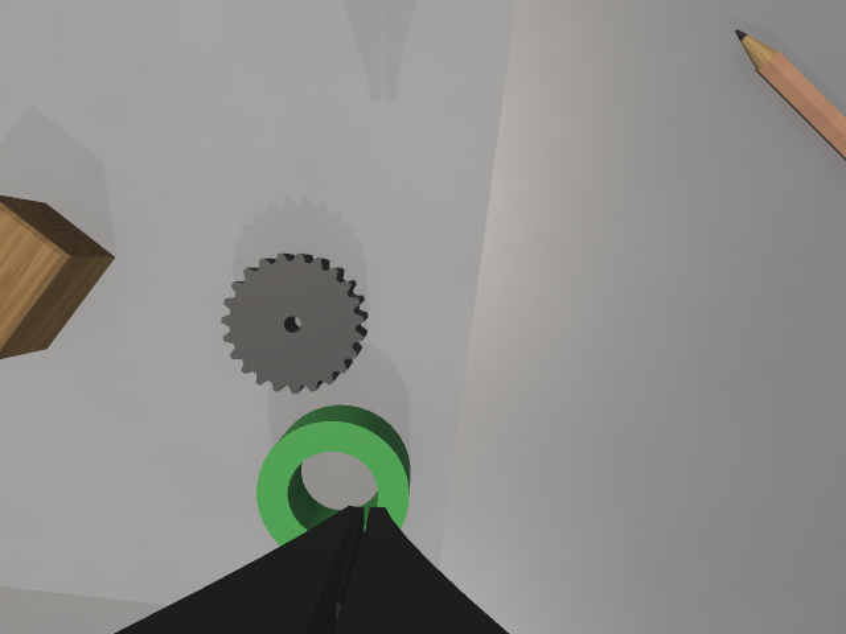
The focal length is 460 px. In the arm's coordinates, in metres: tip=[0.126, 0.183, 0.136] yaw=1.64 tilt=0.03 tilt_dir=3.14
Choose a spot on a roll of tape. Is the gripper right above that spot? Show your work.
Roll of tape: at (331, 433)
Spot straight below the gripper: (392, 415)
Offset right in the picture ≈ -0.020 m
Offset up in the picture ≈ -0.001 m
Picture right, in the arm's axes = (cos(yaw), sin(yaw)) = (cos(1.64), sin(1.64)) = (-0.069, 0.998)
Picture up, in the arm's axes = (-sin(yaw), cos(yaw)) = (-0.998, -0.069)
Move = offset right * picture right + offset up * picture up = -0.020 * (-0.069, 0.998) + (-0.001) * (-0.998, -0.069) = (0.002, -0.020) m
Goal = tip + move = (0.126, 0.183) + (0.002, -0.020) = (0.128, 0.163) m
Length of the move = sqrt(0.002^2 + (-0.020)^2) = 0.02010 m
Lined up (within 0.02 m)? 0.02010 >= 0.02, so no
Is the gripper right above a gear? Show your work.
Gear: at (276, 332)
Spot straight below the gripper: (392, 415)
Offset right in the picture ≈ -0.040 m
Offset up in the picture ≈ 0.034 m
Picture right, in the arm's axes = (cos(yaw), sin(yaw)) = (cos(1.64), sin(1.64)) = (-0.069, 0.998)
Picture up, in the arm's axes = (-sin(yaw), cos(yaw)) = (-0.998, -0.069)
Move = offset right * picture right + offset up * picture up = -0.040 * (-0.069, 0.998) + 0.034 * (-0.998, -0.069) = (-0.031, -0.042) m
Goal = tip + move = (0.126, 0.183) + (-0.031, -0.042) = (0.095, 0.141) m
Length of the move = sqrt((-0.031)^2 + (-0.042)^2) = 0.052 m
Lined up (within 0.02 m)? 0.052 >= 0.02, so no
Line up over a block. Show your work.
Block: at (41, 274)
Spot straight below the gripper: (392, 415)
Offset right in the picture ≈ -0.112 m
Offset up in the picture ≈ 0.053 m
Picture right, in the arm's axes = (cos(yaw), sin(yaw)) = (cos(1.64), sin(1.64)) = (-0.069, 0.998)
Picture up, in the arm's axes = (-sin(yaw), cos(yaw)) = (-0.998, -0.069)
Move = offset right * picture right + offset up * picture up = -0.112 * (-0.069, 0.998) + 0.053 * (-0.998, -0.069) = (-0.045, -0.115) m
Goal = tip + move = (0.126, 0.183) + (-0.045, -0.115) = (0.081, 0.068) m
Length of the move = sqrt((-0.045)^2 + (-0.115)^2) = 0.123 m
Already lined up (within 0.02 m)? 0.123 >= 0.02, so no
